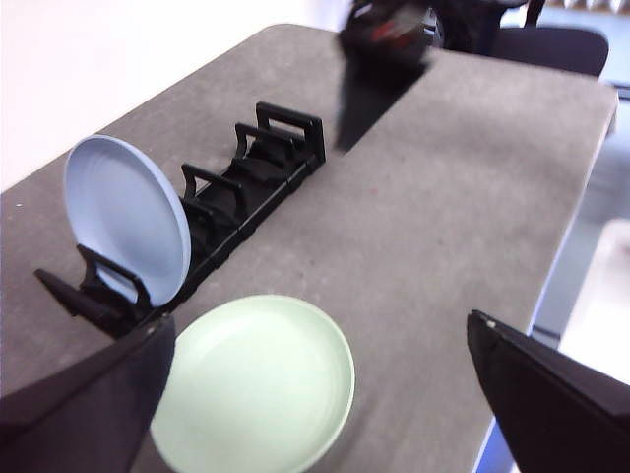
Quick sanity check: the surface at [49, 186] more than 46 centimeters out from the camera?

Yes

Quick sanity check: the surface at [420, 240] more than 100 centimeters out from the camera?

No

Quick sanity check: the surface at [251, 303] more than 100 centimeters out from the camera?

No

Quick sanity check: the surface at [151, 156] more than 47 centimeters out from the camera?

Yes

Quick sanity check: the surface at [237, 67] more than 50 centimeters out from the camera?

Yes

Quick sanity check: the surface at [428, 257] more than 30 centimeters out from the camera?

Yes

